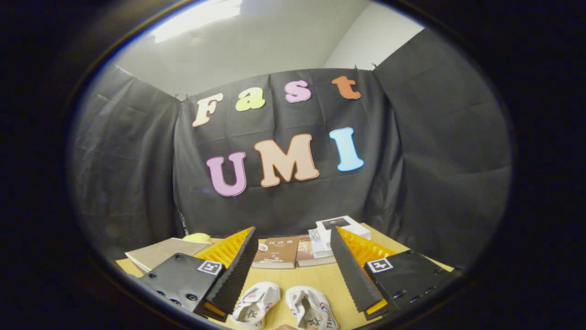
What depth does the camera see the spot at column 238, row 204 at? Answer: Approximately 86.7 cm.
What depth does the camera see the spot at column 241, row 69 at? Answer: Approximately 153.3 cm.
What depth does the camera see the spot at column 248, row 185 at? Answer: Approximately 87.7 cm.
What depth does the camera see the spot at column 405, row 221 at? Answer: Approximately 72.8 cm.
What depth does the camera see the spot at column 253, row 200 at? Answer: Approximately 86.9 cm.
